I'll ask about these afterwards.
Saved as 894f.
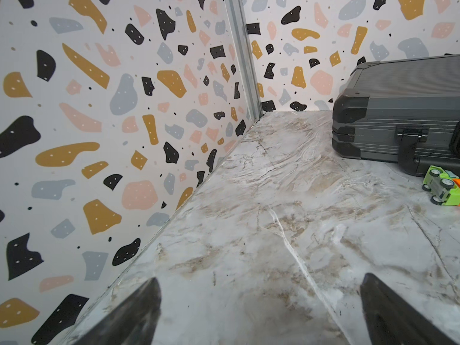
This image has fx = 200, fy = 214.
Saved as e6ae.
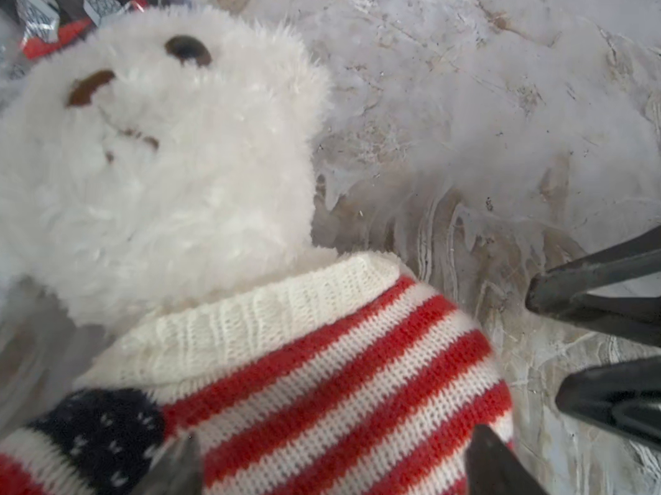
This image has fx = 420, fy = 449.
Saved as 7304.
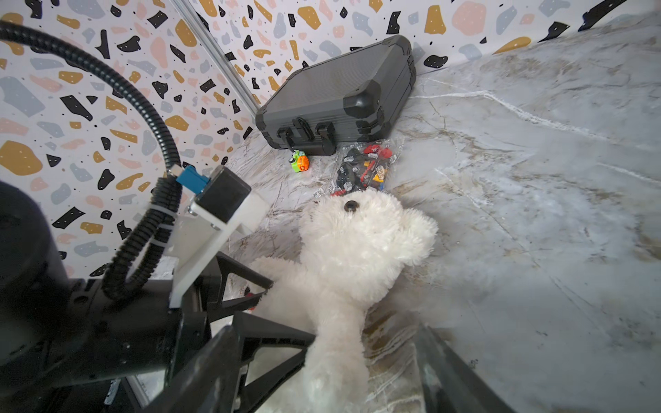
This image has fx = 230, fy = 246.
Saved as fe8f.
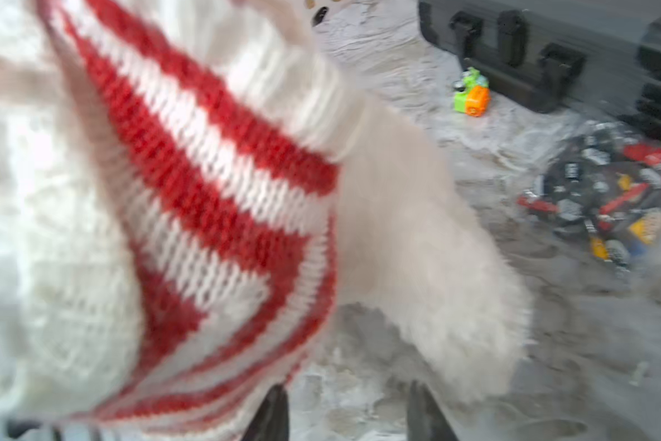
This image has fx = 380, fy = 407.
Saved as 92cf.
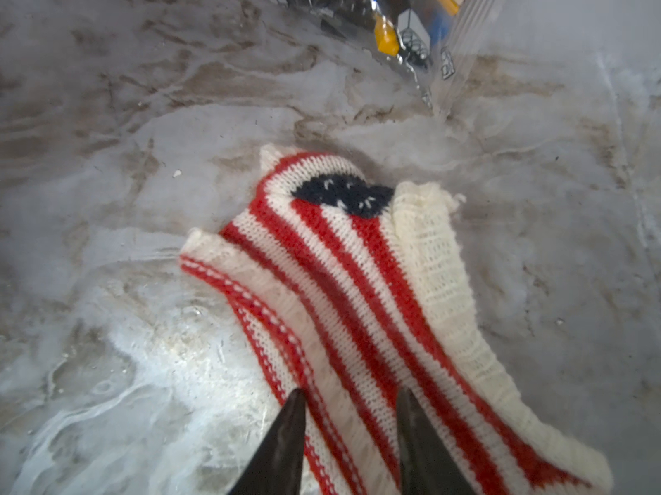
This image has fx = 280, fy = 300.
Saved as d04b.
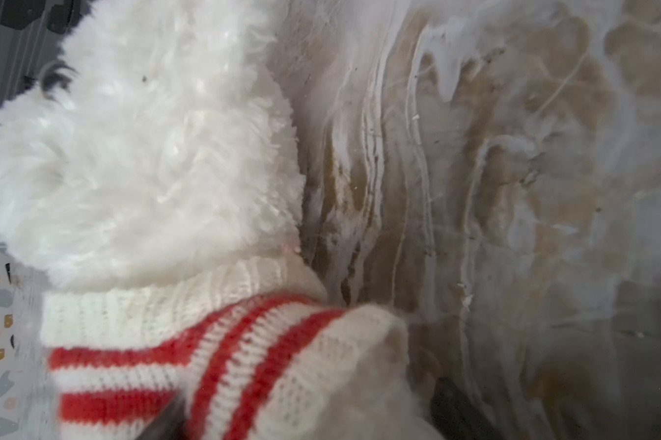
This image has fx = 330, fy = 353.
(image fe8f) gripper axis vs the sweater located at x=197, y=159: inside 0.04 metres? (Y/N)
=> N
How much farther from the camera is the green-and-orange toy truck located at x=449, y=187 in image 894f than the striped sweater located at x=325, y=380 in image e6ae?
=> 0.112 metres
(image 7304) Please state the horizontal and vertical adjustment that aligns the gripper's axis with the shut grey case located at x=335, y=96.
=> 0.024 metres right / 0.061 metres up
